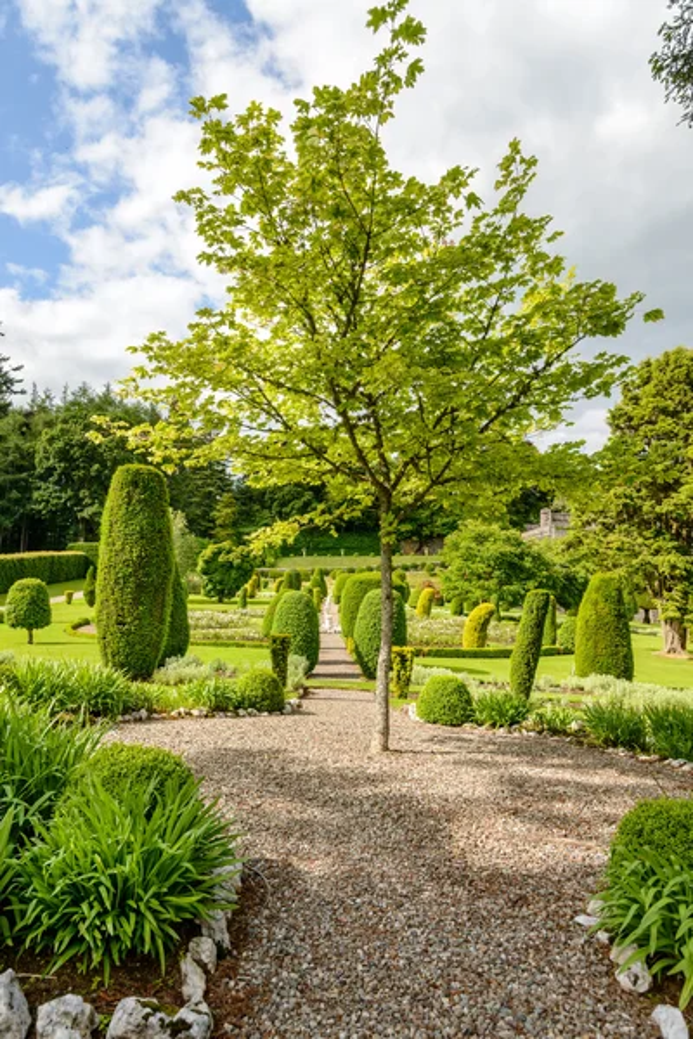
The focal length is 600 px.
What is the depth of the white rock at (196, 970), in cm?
253.7
